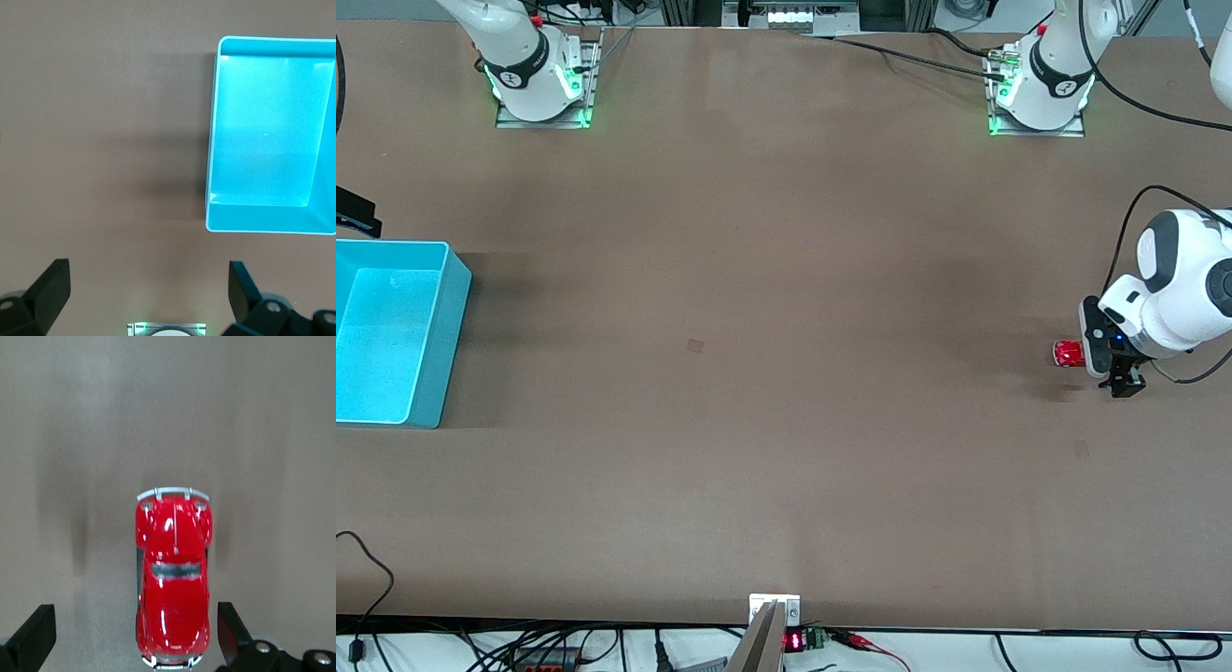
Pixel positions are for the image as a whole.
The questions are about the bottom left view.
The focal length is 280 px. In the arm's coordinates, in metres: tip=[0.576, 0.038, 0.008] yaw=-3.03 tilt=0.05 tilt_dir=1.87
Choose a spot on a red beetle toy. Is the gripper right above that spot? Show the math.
Red beetle toy: at (174, 587)
Where the gripper would land: (138, 608)
Offset right in the image ~ 0.020 m
Offset up in the image ~ 0.021 m
Image right, in the arm's axes = (cos(yaw), sin(yaw)) = (cos(-3.03), sin(-3.03)) = (-0.994, -0.111)
Image up, in the arm's axes = (-sin(yaw), cos(yaw)) = (0.111, -0.994)
Move = offset right * image right + offset up * image up = 0.020 * (-0.994, -0.111) + 0.021 * (0.111, -0.994) = (-0.018, -0.023) m
New position = tip + move = (0.576, 0.038) + (-0.018, -0.023) = (0.558, 0.015) m
Length of the move = sqrt((-0.018)**2 + (-0.023)**2) = 0.029 m
Lined up (within 0.02 m)? 0.029 >= 0.02, so no
